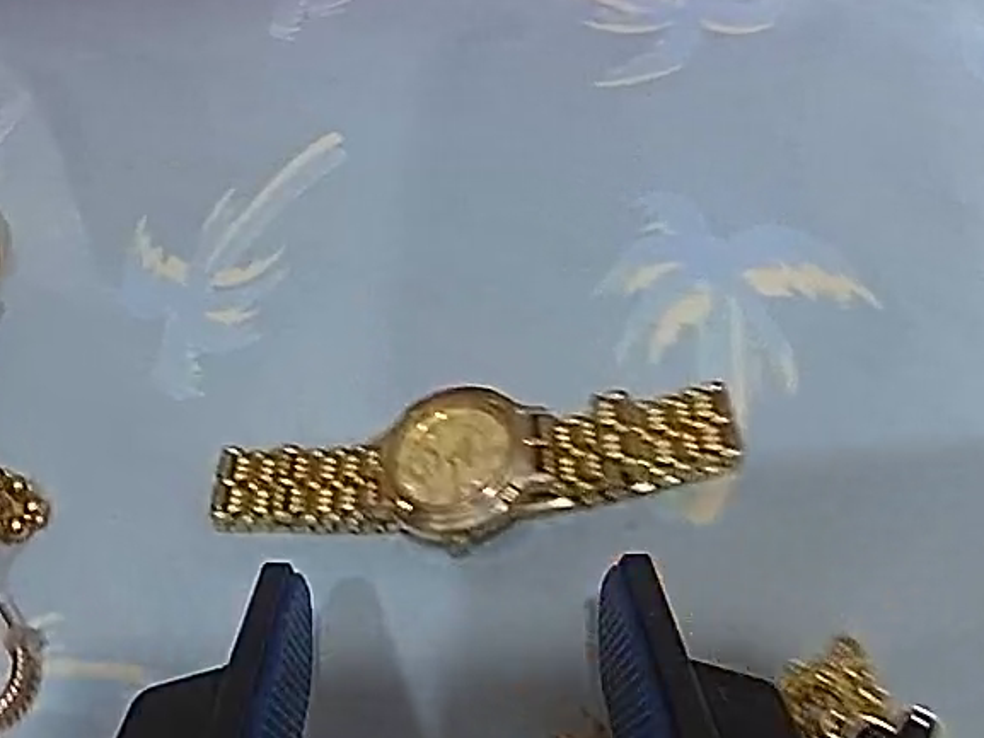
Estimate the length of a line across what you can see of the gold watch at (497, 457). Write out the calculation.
True span ≈ 7.4 cm
Edges: (231, 529), (728, 395)
Apparent span = sqrt((728 - 231)^2 + (529 - 395)^2) = 515 px
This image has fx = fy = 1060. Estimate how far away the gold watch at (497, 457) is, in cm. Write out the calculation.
Distance = focal length * true span / apparent span = 1060 * 7.4 / 515 = 15.2 cm
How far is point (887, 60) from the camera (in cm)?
17.7
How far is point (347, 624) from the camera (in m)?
0.139
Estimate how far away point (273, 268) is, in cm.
18.1
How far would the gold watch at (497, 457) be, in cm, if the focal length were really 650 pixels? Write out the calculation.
Distance = focal length * true span / apparent span = 650 * 7.4 / 515 = 9.3 cm
